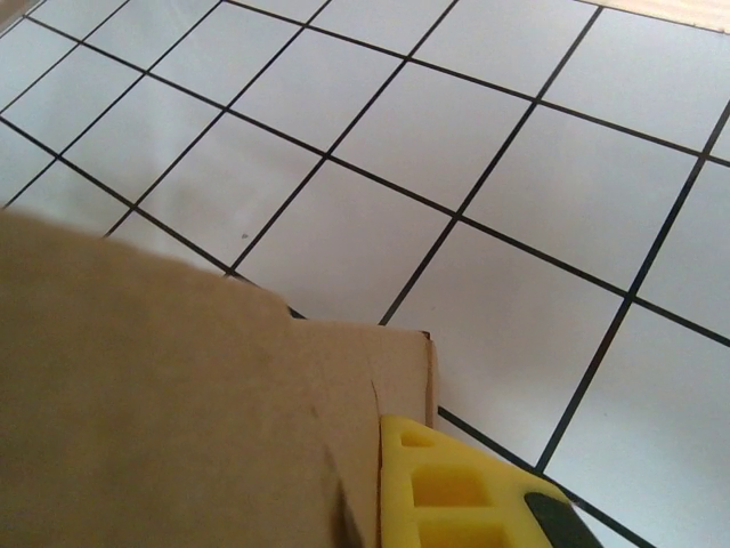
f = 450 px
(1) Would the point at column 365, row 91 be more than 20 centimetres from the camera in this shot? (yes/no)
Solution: Yes.
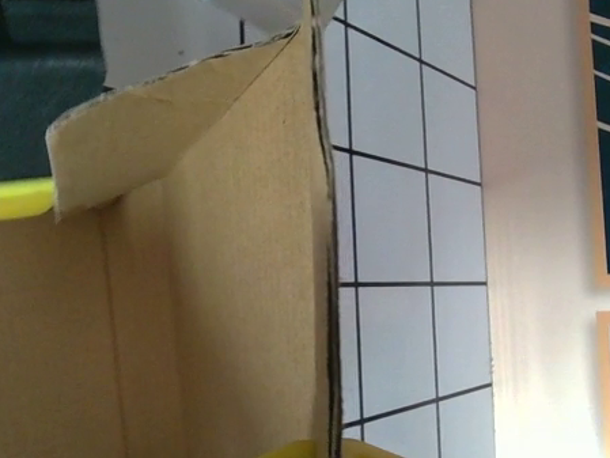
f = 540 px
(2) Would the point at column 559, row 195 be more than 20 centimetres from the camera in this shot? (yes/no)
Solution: Yes.
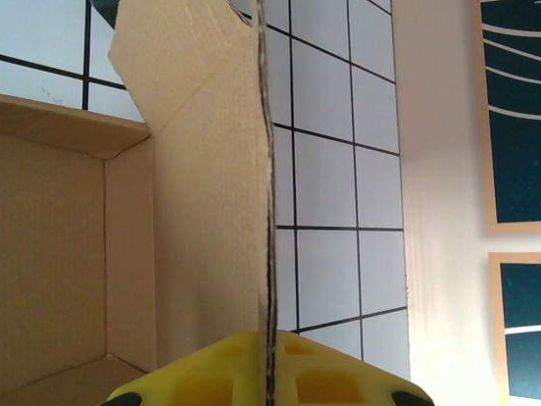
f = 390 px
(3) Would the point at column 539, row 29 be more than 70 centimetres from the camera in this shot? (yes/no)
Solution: No.
